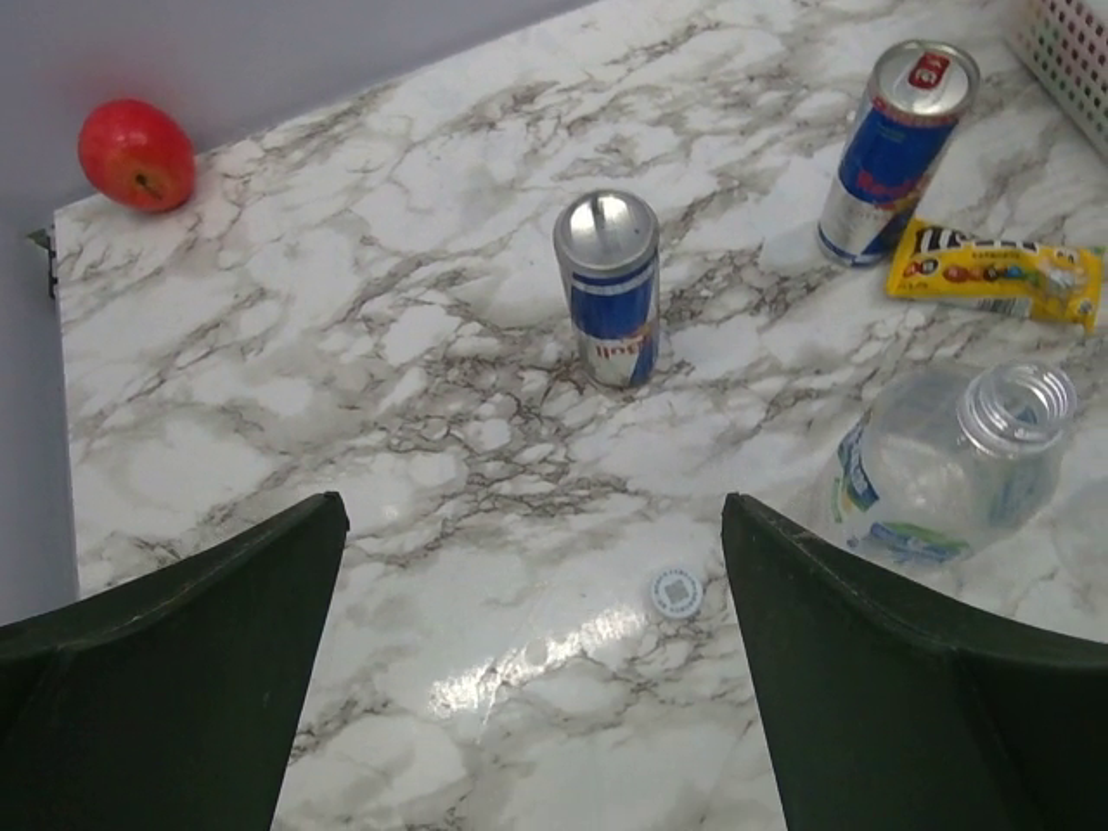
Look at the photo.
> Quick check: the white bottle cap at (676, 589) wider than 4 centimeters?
No.
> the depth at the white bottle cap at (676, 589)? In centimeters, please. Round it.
39 centimeters.
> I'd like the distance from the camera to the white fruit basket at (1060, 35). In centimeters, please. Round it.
44 centimeters.
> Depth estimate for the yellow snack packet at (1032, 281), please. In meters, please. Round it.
0.40 meters.
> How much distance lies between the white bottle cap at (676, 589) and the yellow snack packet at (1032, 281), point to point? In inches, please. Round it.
11 inches.
